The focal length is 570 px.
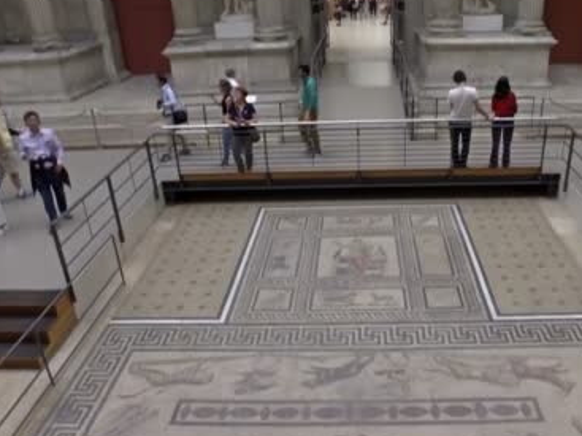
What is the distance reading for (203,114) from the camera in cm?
953

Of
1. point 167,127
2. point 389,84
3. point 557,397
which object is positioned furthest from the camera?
point 389,84

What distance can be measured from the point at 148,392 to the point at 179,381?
0.25 metres

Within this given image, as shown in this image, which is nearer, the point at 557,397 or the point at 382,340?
the point at 557,397

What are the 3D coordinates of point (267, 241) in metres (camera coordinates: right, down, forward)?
(-0.27, 0.28, 6.84)

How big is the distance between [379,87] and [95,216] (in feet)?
22.4

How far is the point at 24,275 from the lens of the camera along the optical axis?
5.66 meters

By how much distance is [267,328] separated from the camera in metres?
5.20

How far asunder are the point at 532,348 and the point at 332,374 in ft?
5.52

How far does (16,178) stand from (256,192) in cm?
301

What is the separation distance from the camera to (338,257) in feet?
20.8

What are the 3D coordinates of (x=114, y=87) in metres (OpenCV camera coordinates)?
(-3.71, -2.76, 12.71)

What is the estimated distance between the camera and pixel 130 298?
5.82m

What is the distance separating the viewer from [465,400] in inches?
161

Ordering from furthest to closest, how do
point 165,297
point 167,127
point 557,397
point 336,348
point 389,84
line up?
point 389,84 → point 167,127 → point 165,297 → point 336,348 → point 557,397

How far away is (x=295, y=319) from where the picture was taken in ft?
17.4

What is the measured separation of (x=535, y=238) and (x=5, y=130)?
640 cm

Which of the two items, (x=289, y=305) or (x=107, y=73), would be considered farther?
(x=107, y=73)

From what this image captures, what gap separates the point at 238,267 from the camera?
6.29 metres

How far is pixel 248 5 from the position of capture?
11.0m

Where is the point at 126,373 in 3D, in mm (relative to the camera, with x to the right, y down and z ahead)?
(-1322, 1259, 4767)

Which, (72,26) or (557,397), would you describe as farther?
(72,26)

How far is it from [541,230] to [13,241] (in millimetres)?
5868
